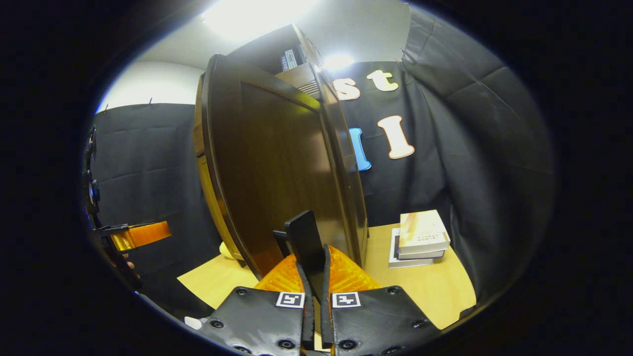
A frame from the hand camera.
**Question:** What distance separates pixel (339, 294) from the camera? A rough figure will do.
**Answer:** 6 cm

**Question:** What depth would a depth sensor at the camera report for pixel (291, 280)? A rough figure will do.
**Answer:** 8 cm

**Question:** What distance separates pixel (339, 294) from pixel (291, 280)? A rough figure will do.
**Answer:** 4 cm

